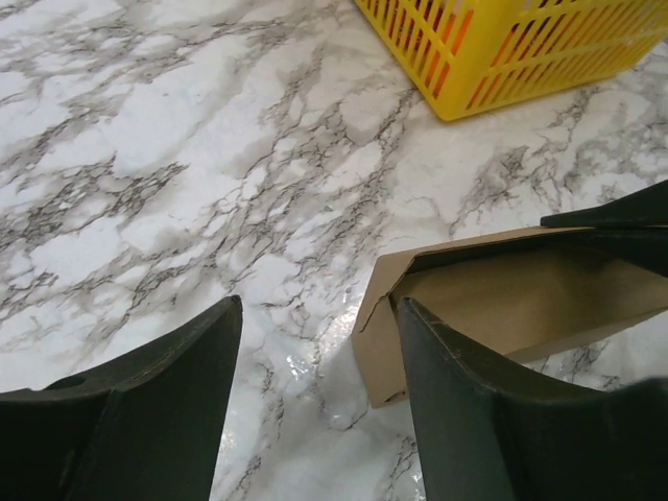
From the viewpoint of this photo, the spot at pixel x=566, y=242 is 19.6 centimetres away.
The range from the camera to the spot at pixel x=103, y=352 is 25.6 centimetres.
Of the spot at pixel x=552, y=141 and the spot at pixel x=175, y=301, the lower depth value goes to the spot at pixel x=175, y=301.
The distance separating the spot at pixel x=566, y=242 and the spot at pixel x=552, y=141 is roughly 24.4 centimetres.
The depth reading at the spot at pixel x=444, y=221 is 33.4 centimetres.
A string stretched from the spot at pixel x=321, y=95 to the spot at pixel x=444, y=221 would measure 16.5 centimetres.
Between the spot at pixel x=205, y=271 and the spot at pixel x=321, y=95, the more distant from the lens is the spot at pixel x=321, y=95.
